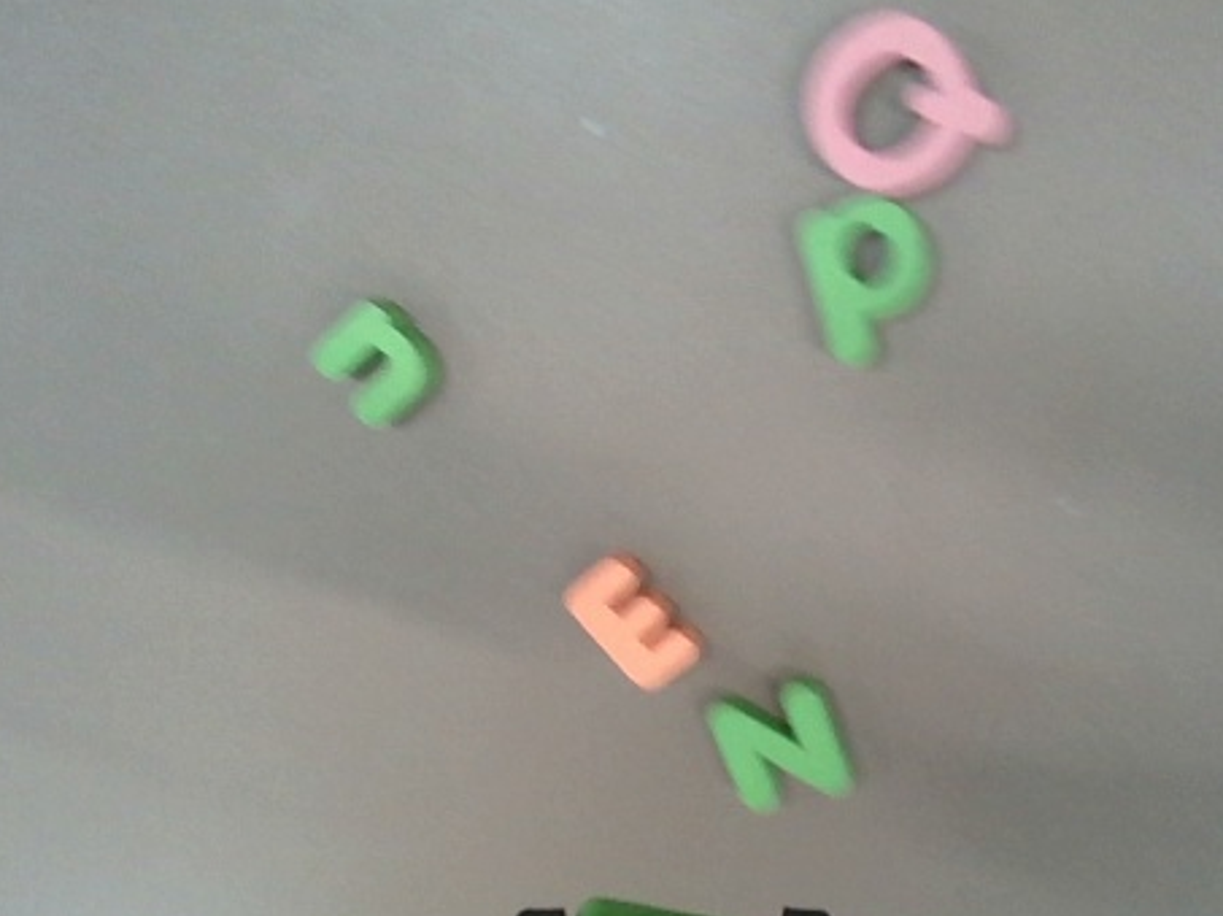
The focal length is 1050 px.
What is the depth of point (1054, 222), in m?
0.222
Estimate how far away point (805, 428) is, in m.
0.248
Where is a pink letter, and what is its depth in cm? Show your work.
Location: (962, 120)
Edges: (834, 32), (948, 180)
Size in pixels = sqrt((948 - 834)^2 + (180 - 32)^2) = 187 px
True size ≈ 3.7 cm
Distance = focal length * true size / size in pixels = 1050 * 3.7 / 187 = 20.8 cm
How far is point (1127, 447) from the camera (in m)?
0.237
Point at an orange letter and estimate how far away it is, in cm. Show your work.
Location: (614, 606)
Edges: (589, 569), (677, 674)
Size in pixels = sqrt((677 - 589)^2 + (674 - 569)^2) = 137 px
True size ≈ 3.5 cm
Distance = focal length * true size / size in pixels = 1050 * 3.5 / 137 = 26.8 cm
